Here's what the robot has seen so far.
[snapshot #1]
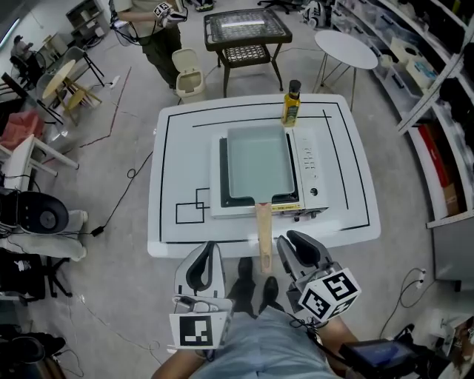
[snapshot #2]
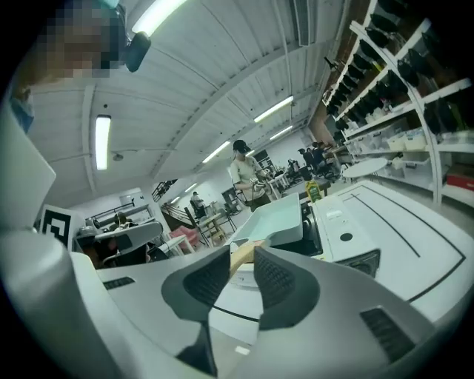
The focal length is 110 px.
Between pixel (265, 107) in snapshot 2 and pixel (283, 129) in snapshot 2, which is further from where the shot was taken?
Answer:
Pixel (283, 129) in snapshot 2
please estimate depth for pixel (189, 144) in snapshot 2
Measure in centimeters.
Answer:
321 centimetres
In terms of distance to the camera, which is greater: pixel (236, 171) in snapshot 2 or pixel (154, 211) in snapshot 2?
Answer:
Pixel (154, 211) in snapshot 2
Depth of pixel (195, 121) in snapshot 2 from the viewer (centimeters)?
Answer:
218 centimetres
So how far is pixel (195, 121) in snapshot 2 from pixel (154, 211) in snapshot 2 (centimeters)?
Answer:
302 centimetres
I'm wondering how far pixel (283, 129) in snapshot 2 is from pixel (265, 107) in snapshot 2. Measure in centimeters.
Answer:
202 centimetres
